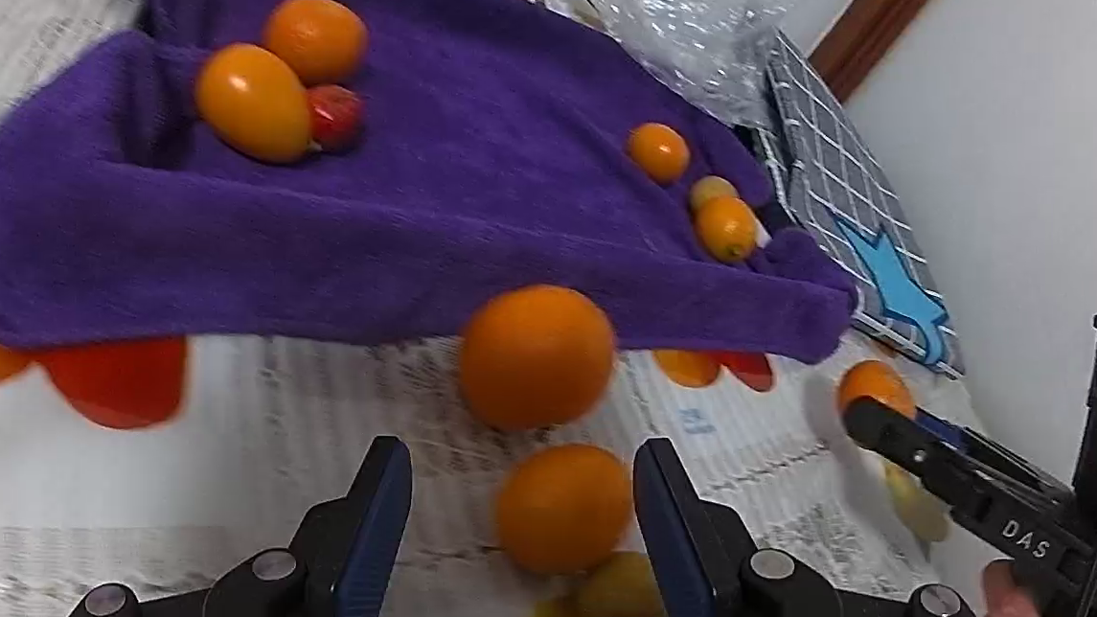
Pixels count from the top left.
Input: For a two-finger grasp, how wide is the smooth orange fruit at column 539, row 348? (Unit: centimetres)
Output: 4.1
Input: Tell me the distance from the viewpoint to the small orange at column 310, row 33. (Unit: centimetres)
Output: 19.4
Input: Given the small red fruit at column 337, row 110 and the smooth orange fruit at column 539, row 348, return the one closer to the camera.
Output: smooth orange fruit
